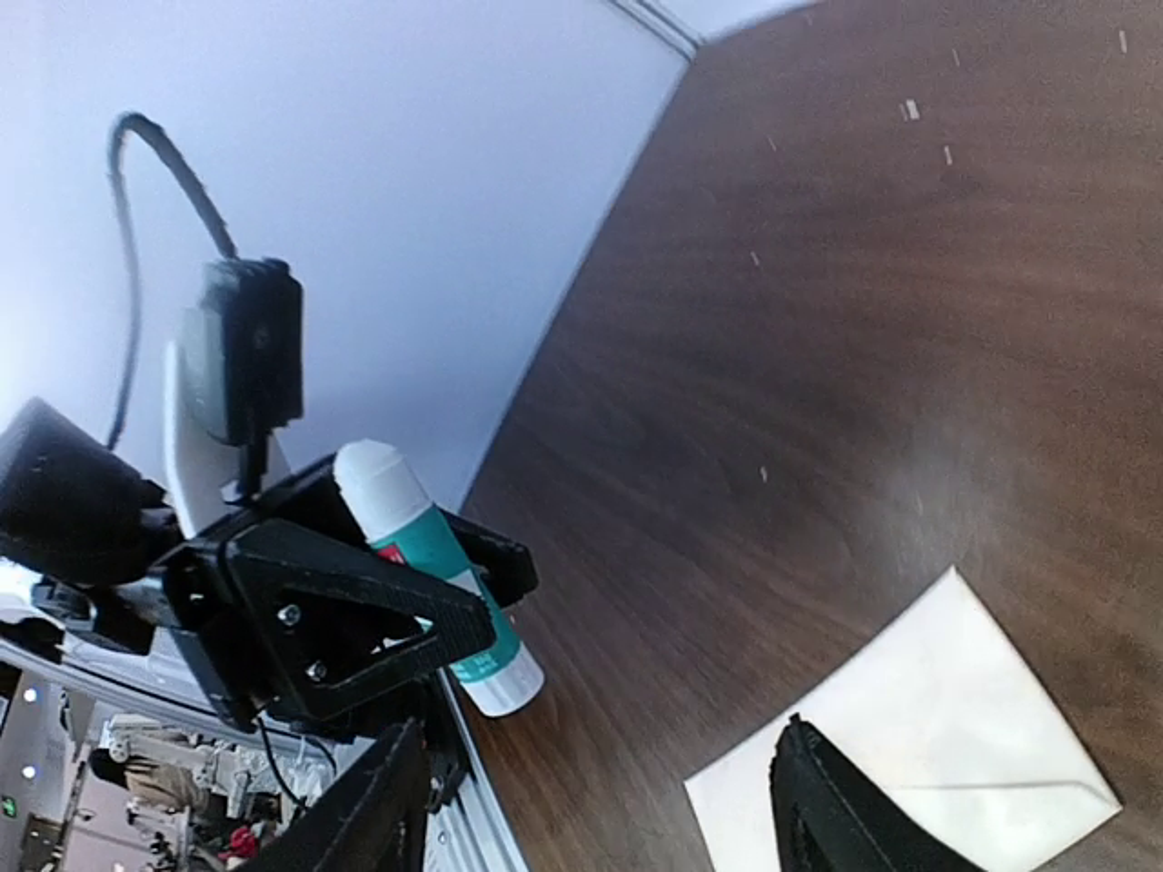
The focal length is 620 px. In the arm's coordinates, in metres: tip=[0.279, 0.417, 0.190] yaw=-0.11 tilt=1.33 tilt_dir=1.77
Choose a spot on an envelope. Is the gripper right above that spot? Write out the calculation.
Envelope: pixel (938, 709)
Going straight down, the gripper lands at: (967, 783)
Gap right in the picture ~ -0.003 m
Gap up in the picture ~ 0.031 m
Picture right, in the arm's axes = (cos(yaw), sin(yaw)) = (cos(-0.11), sin(-0.11)) = (0.994, -0.110)
Picture up, in the arm's axes = (-sin(yaw), cos(yaw)) = (0.110, 0.994)
Move = gap right * picture right + gap up * picture up = -0.003 * (0.994, -0.110) + 0.031 * (0.110, 0.994) = (0.000, 0.031) m
New position = tip + move = (0.279, 0.417) + (0.000, 0.031) = (0.279, 0.448) m
Distance to move = sqrt(0.000**2 + 0.031**2) = 0.031 m
Lined up (within 0.02 m)? 0.031 >= 0.02, so no
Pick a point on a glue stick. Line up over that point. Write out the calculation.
Glue stick: pixel (397, 516)
Going straight down, the gripper lands at: (967, 783)
Gap right in the picture ~ -0.053 m
Gap up in the picture ~ 0.070 m
Picture right, in the arm's axes = (cos(yaw), sin(yaw)) = (cos(-0.11), sin(-0.11)) = (0.994, -0.110)
Picture up, in the arm's axes = (-sin(yaw), cos(yaw)) = (0.110, 0.994)
Move = gap right * picture right + gap up * picture up = -0.053 * (0.994, -0.110) + 0.070 * (0.110, 0.994) = (-0.045, 0.075) m
New position = tip + move = (0.279, 0.417) + (-0.045, 0.075) = (0.234, 0.492) m
Distance to move = sqrt((-0.045)**2 + 0.075**2) = 0.087 m
Lined up to begin with (within 0.02 m)? 0.087 >= 0.02, so no
